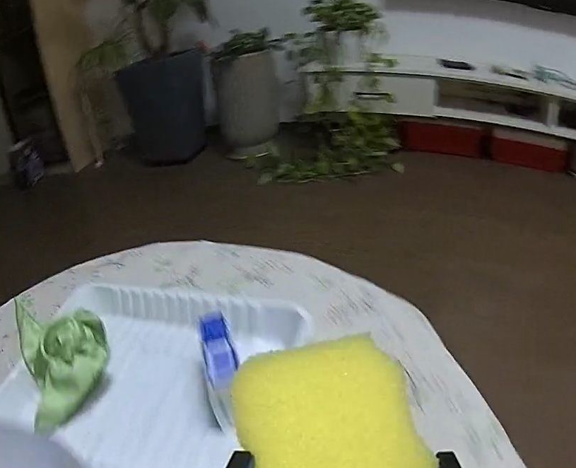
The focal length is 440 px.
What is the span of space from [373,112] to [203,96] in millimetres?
890

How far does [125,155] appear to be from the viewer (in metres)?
2.393

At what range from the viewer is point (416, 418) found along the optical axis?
29.3 cm

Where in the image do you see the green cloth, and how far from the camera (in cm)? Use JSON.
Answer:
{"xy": [69, 358], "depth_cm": 32.7}

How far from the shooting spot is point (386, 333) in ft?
1.221

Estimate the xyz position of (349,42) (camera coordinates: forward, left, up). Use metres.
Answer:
(1.645, -0.219, 0.796)

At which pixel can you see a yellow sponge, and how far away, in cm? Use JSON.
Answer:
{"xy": [334, 449], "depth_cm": 10.4}

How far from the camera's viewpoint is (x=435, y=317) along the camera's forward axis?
41.03 inches

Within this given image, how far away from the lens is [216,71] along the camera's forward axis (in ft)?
5.800

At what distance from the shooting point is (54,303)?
19.14 inches

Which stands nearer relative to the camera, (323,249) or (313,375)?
(313,375)

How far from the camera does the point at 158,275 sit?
19.55 inches

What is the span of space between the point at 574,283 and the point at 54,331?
1296mm

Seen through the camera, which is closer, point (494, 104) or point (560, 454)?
point (560, 454)

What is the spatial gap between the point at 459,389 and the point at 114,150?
252.7cm

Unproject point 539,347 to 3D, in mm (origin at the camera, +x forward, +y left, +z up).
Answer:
(910, -617, -251)

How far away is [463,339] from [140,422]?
2.794ft

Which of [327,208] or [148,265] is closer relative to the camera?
[148,265]

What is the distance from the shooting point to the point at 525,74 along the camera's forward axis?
158.2cm

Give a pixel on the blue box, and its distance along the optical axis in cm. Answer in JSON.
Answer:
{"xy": [219, 351], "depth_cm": 30.6}

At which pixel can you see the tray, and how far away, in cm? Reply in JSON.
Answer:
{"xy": [157, 421], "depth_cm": 32.1}
